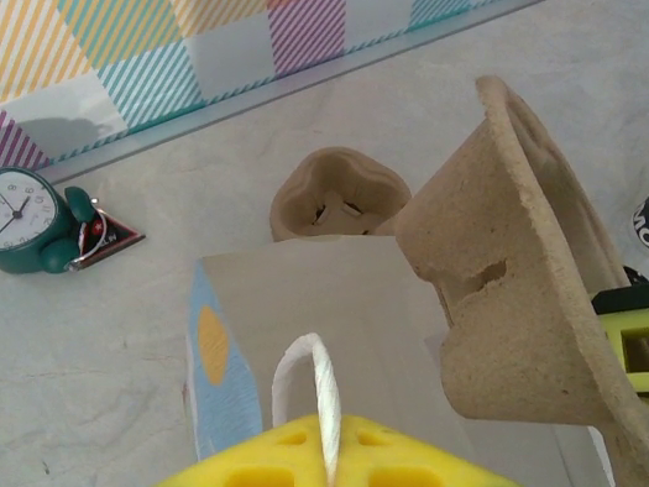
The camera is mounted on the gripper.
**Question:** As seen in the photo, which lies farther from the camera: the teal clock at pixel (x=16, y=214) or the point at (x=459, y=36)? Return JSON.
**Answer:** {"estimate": "point at (x=459, y=36)"}

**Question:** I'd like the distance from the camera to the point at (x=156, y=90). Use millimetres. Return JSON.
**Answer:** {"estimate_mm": 507}

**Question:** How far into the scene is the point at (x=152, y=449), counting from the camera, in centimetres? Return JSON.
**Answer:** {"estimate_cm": 40.1}

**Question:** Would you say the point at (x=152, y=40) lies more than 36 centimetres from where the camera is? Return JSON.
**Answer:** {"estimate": true}

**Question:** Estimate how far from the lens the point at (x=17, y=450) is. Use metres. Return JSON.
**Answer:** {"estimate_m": 0.399}

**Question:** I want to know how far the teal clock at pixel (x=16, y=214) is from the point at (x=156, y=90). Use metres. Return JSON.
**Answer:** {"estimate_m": 0.183}

